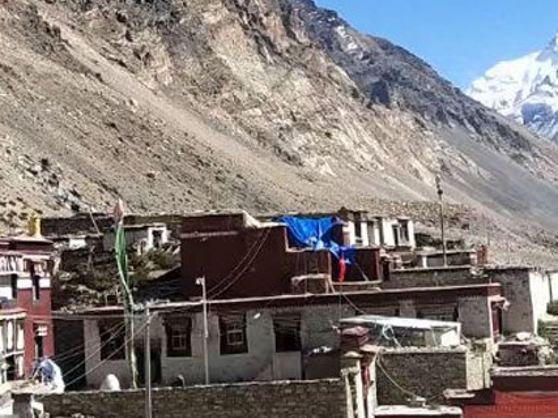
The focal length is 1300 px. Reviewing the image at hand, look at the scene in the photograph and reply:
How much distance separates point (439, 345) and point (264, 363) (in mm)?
3789

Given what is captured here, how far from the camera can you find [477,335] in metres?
30.4

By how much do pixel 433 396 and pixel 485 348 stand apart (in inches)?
155

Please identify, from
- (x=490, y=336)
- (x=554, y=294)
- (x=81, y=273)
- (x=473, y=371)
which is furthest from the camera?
(x=554, y=294)

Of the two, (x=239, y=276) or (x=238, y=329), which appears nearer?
(x=238, y=329)

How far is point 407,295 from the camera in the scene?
98.3ft

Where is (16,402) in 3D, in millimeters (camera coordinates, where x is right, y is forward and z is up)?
(-2768, 13619, -2045)

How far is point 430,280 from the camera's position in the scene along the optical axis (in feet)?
117

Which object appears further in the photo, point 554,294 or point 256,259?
point 554,294

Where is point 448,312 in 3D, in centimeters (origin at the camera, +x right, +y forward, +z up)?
(402, 3066, -246)

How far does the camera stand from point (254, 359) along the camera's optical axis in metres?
27.7

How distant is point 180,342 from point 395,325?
4.68 metres

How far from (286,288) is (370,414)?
970 cm

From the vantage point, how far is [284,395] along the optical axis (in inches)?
819

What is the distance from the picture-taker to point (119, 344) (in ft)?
93.8

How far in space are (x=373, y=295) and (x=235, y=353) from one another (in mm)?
3735

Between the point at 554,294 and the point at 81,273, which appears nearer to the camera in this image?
the point at 81,273

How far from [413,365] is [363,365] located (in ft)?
7.33

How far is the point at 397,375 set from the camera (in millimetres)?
24923

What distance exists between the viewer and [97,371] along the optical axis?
2879 cm

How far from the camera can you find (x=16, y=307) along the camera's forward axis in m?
30.3

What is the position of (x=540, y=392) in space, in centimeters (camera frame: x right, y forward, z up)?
(481, 2380, -338)

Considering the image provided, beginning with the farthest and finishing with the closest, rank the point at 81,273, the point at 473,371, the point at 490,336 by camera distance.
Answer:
the point at 81,273 > the point at 490,336 > the point at 473,371
